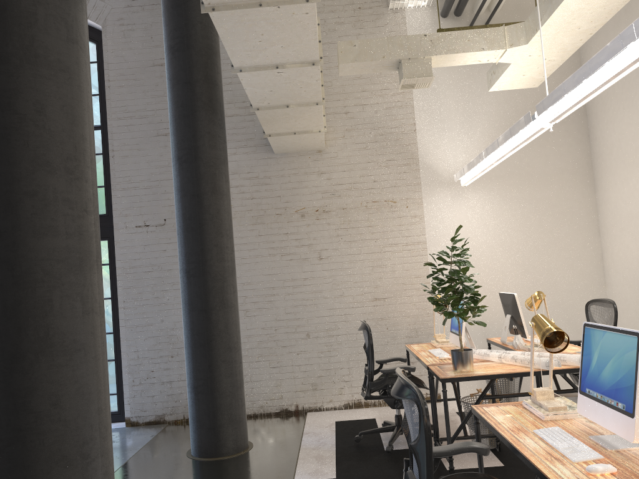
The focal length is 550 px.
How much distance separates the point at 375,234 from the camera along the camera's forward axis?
6.40 metres

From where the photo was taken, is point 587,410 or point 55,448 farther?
point 587,410

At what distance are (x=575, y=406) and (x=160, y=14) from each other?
614 cm

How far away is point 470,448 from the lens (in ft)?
8.29

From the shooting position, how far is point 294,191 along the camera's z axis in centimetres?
645

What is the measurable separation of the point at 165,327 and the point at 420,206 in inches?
129

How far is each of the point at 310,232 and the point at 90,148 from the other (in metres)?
4.30

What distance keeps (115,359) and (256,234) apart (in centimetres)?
229

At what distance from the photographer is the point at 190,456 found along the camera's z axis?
5.01 meters

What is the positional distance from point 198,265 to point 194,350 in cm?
76

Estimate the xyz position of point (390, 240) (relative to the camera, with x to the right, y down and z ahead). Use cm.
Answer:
(82, -9, 639)

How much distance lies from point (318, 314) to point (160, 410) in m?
2.12

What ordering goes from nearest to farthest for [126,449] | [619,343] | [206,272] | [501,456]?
1. [619,343]
2. [501,456]
3. [206,272]
4. [126,449]

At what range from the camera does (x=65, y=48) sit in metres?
2.10

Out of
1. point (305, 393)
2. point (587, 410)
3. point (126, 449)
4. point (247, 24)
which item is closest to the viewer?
point (587, 410)

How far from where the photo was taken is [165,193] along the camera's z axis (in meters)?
6.49

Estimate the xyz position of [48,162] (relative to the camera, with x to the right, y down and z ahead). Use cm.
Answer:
(-98, -31, 200)

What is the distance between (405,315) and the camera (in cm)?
634

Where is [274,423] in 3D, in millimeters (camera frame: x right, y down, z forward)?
(-479, 1886, 5935)

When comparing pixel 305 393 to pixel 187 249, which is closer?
pixel 187 249

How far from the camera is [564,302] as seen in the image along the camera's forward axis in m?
6.30

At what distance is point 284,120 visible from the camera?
5131 mm
